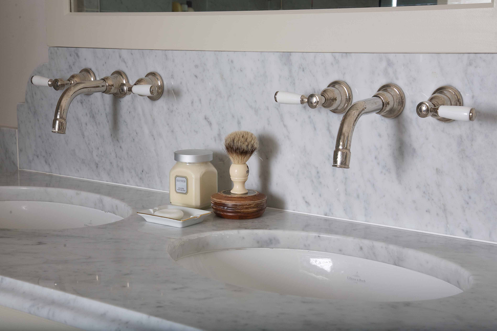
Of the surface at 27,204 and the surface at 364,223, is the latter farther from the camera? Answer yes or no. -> No.
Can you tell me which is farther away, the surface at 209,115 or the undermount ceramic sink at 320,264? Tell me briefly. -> Farther: the surface at 209,115
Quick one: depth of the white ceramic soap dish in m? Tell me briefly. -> About 1.24 m.
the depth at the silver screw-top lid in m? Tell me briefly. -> Somewhere near 1.30 m.
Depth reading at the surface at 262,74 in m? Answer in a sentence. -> It's 1.33 m away.
